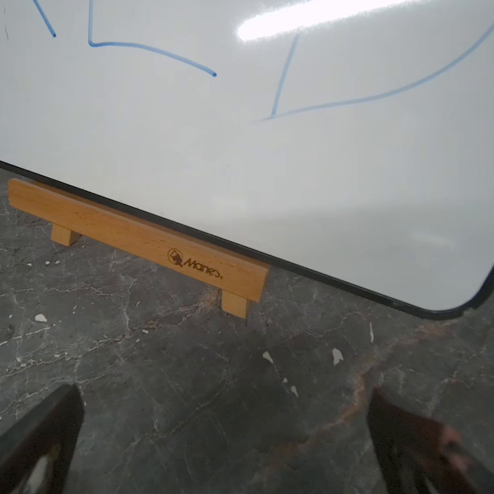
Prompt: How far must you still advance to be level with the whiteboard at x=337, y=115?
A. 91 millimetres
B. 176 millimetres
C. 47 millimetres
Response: A

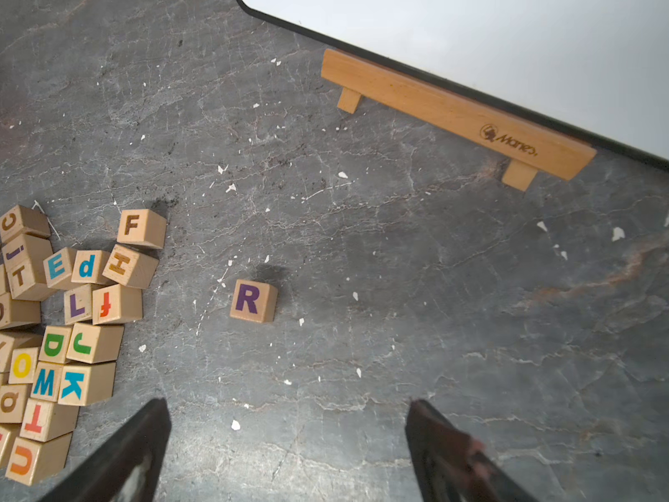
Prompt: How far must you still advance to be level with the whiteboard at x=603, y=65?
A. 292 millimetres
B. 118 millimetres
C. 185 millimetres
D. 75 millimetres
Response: B

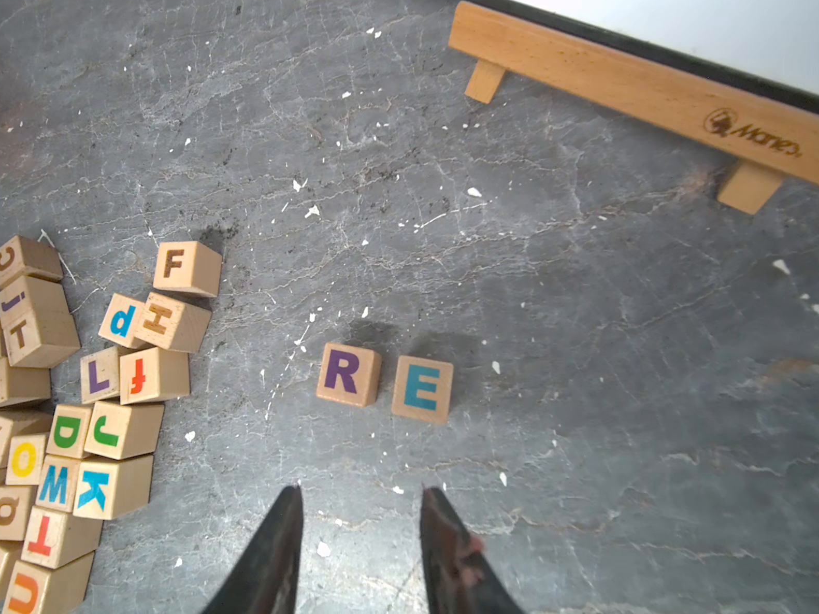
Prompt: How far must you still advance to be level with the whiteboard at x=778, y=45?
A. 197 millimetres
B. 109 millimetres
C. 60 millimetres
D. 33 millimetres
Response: B

